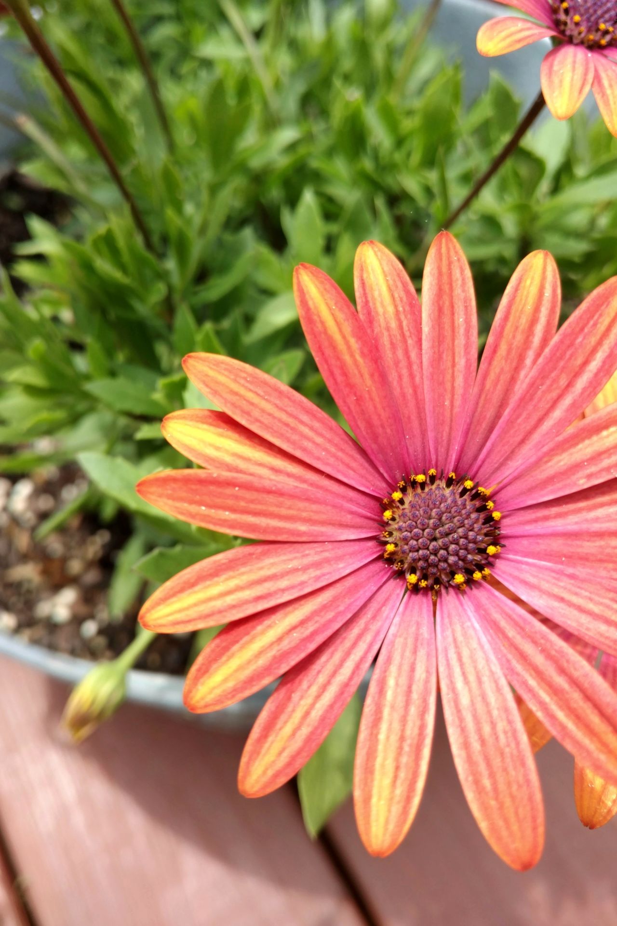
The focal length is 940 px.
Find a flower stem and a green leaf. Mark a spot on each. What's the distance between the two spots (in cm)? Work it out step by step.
Flower stem: pixel (500, 156), depth ≈ 14.2 cm
Green leaf: pixel (329, 771), depth ≈ 15.1 cm
Gap across the image ≈ 9.9 cm
Depth gap = 15.1 - 14.2 = 0.9 cm
Distance = √(gap across the image² + depth gap²) = √(9.9² + 0.9²) = 9.9 cm
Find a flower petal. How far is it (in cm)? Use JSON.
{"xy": [486, 738], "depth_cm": 10.7}
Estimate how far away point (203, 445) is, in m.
0.110
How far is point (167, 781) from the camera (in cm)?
19.2
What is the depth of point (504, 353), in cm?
11.7
